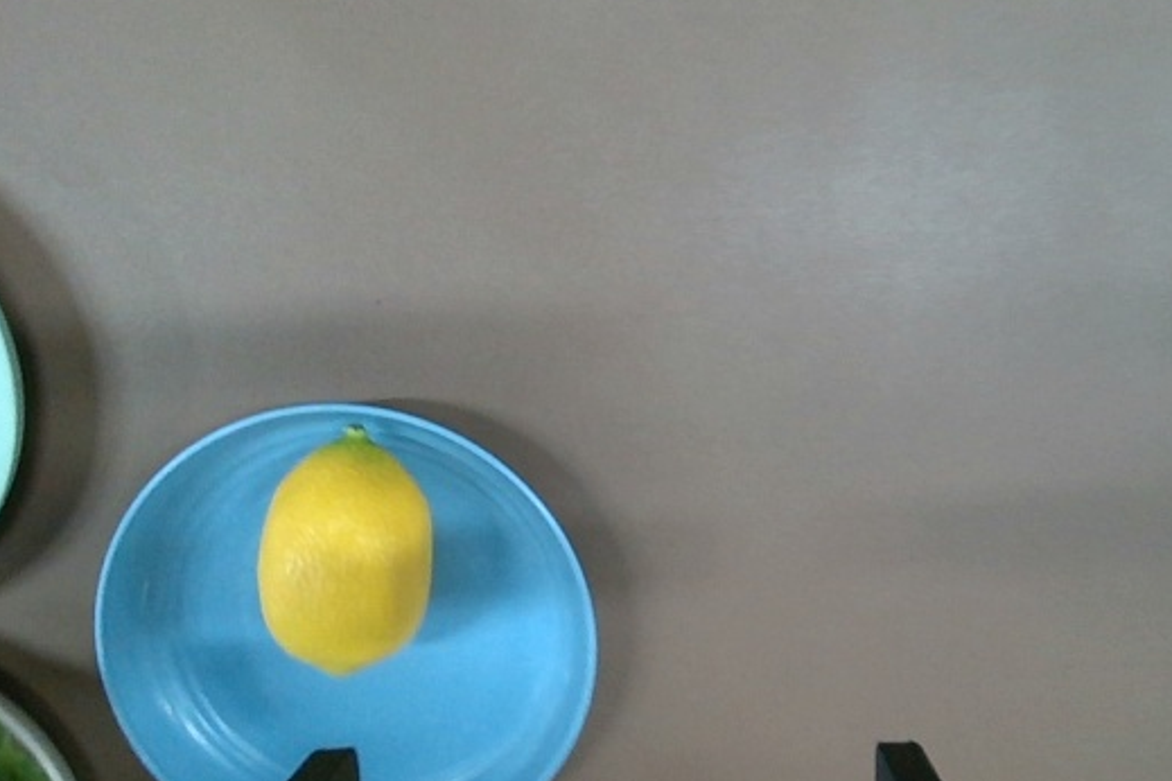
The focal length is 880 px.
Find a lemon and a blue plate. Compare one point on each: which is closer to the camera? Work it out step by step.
Lemon: pixel (344, 560), depth ≈ 30.3 cm
Blue plate: pixel (464, 723), depth ≈ 36.8 cm
Compare the depths: 30.3 < 36.8
Closer: lemon
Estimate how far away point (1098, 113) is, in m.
0.345
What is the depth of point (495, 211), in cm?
34.2
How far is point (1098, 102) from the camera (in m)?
0.344
